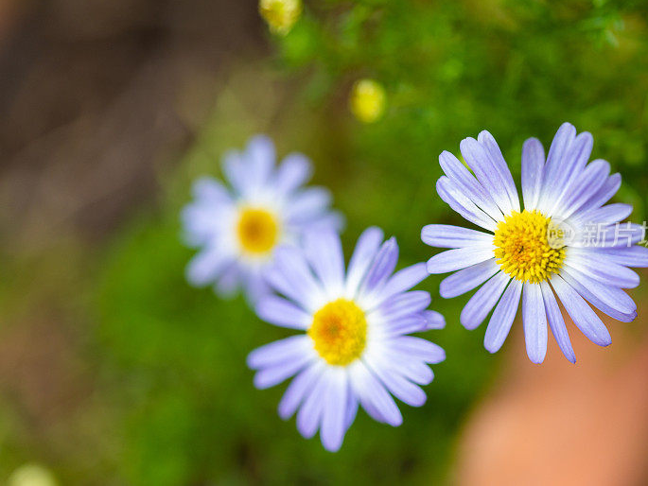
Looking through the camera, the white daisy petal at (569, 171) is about 10 cm away.
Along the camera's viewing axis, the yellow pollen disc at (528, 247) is 11 cm out.
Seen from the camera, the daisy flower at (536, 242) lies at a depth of 11 cm.
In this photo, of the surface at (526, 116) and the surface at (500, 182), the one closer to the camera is the surface at (500, 182).
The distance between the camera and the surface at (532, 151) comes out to 10 cm.
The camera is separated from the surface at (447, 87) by 14 cm.
